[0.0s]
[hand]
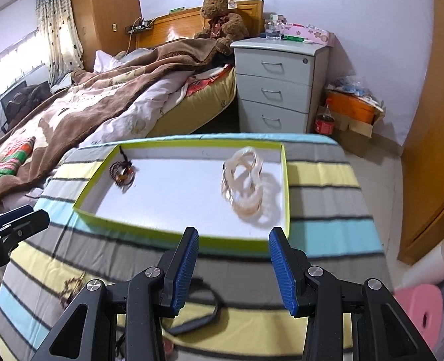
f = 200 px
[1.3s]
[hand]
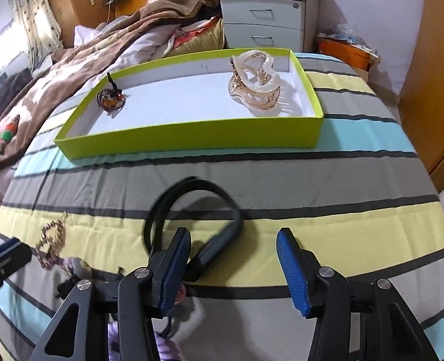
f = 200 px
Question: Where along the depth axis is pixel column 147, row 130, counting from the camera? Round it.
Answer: The depth of pixel column 147, row 130 is 15 centimetres.

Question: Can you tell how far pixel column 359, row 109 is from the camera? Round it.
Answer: Relative to the camera, pixel column 359, row 109 sits at a depth of 18 centimetres.

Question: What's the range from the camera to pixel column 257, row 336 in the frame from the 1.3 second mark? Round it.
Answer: The z-distance from the camera to pixel column 257, row 336 in the frame from the 1.3 second mark is 9 centimetres.

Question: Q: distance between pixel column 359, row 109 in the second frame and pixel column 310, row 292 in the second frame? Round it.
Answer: The direct distance between pixel column 359, row 109 in the second frame and pixel column 310, row 292 in the second frame works out to 20 centimetres.

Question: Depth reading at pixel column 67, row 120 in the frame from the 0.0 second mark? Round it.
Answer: Relative to the camera, pixel column 67, row 120 in the frame from the 0.0 second mark sits at a depth of 62 centimetres.

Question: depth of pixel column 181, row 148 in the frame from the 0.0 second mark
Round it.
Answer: Pixel column 181, row 148 in the frame from the 0.0 second mark sits 30 centimetres from the camera.

